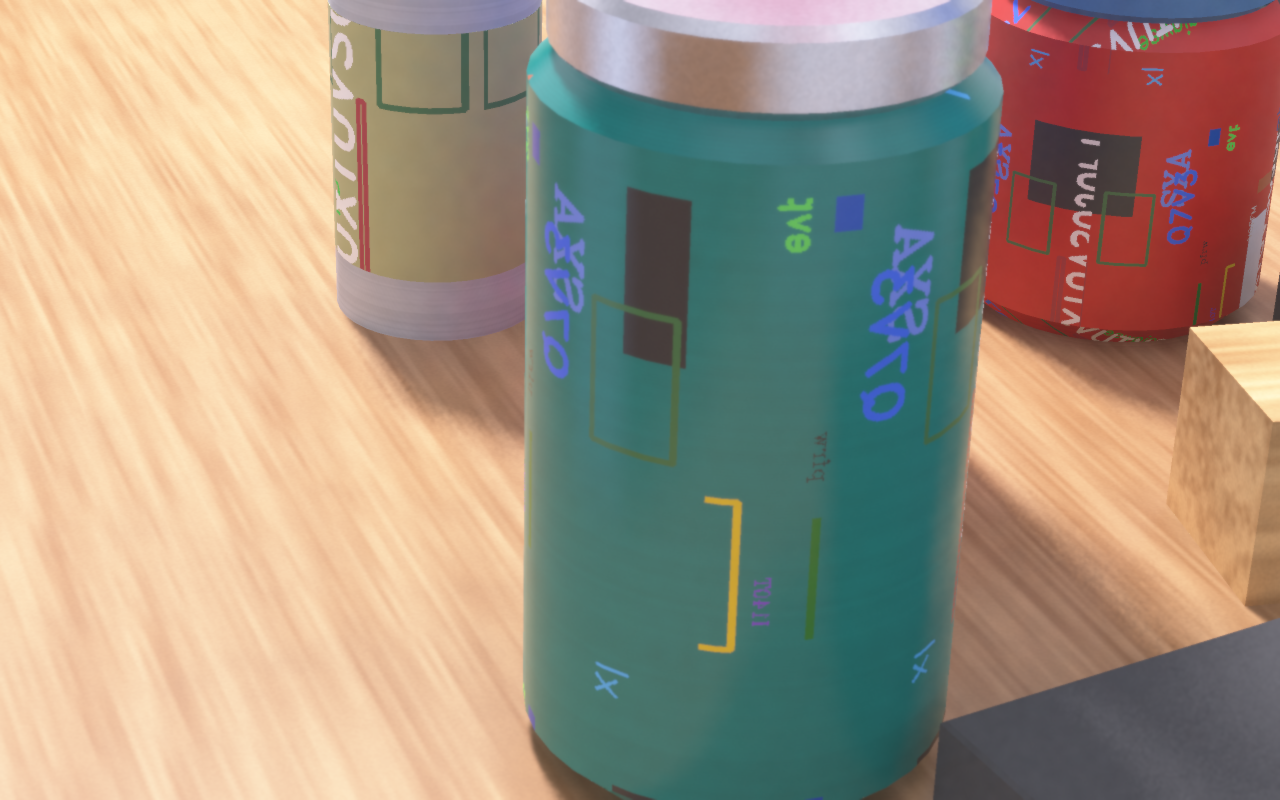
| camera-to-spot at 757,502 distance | 0.42 m |
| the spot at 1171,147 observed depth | 0.60 m |
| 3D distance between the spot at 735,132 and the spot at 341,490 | 0.19 m |
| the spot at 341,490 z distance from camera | 0.56 m |
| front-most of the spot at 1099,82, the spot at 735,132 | The spot at 735,132 |
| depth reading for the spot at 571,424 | 0.43 m |
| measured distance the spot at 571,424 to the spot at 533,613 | 0.05 m |
